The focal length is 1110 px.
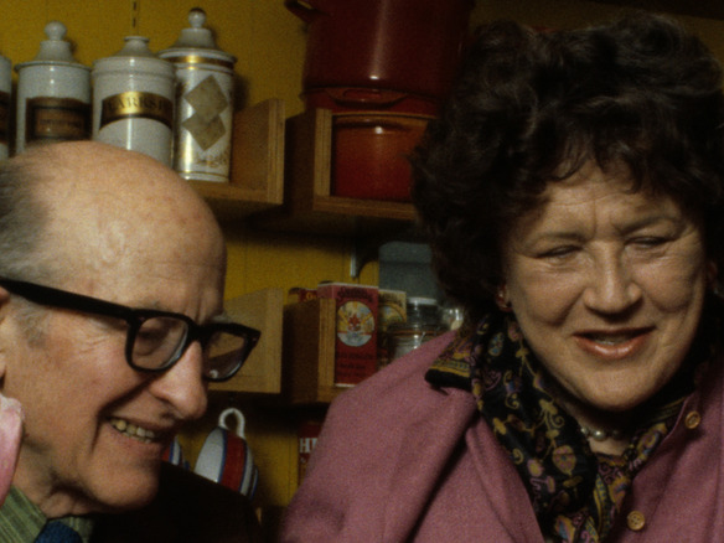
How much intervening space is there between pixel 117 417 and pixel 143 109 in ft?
3.66

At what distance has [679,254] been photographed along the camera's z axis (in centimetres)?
125

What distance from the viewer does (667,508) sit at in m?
1.28

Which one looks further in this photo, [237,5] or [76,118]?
[237,5]

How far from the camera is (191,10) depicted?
7.43ft

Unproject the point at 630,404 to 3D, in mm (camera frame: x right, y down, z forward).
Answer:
(307, 153, 1269)

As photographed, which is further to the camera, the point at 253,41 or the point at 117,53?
the point at 253,41

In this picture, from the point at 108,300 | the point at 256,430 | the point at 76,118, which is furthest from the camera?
the point at 256,430

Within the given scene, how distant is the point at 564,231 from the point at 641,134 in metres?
0.14

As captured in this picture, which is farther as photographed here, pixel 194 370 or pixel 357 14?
pixel 357 14

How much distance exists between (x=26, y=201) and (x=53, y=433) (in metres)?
0.23

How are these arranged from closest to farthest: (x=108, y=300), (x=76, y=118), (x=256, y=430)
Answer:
1. (x=108, y=300)
2. (x=76, y=118)
3. (x=256, y=430)

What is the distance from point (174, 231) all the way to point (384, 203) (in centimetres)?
119

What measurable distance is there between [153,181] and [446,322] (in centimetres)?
138

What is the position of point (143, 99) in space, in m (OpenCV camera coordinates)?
(-0.40, -0.32, 2.04)

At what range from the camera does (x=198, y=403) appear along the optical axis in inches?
41.0

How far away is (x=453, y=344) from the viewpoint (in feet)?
4.86

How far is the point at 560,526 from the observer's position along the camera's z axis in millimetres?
1318

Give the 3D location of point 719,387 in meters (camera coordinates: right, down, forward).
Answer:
(0.44, 0.14, 1.37)

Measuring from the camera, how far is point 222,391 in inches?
87.7

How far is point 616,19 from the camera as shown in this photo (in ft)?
4.44

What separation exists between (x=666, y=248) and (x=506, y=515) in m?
0.36

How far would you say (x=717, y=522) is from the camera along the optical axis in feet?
4.08
